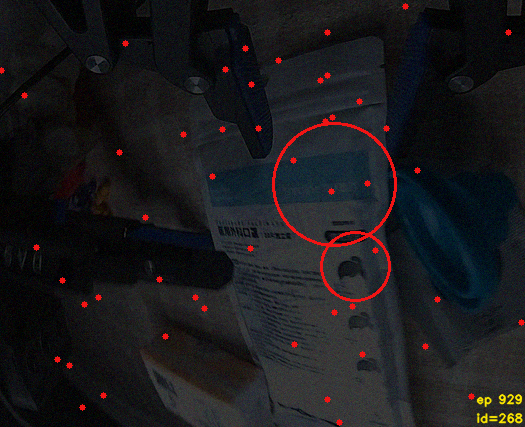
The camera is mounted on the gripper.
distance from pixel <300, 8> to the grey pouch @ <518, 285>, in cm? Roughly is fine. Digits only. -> 17
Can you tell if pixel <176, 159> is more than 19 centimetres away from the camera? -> yes
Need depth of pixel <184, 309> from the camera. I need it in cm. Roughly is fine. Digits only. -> 29
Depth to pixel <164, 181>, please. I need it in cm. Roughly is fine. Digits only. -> 25
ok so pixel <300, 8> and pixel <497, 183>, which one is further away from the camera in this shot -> pixel <300, 8>
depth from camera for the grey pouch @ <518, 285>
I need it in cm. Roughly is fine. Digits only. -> 12
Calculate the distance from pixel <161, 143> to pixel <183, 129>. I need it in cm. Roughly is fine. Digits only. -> 3
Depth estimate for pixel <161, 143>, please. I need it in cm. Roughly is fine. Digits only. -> 24
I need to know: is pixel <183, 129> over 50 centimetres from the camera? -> no
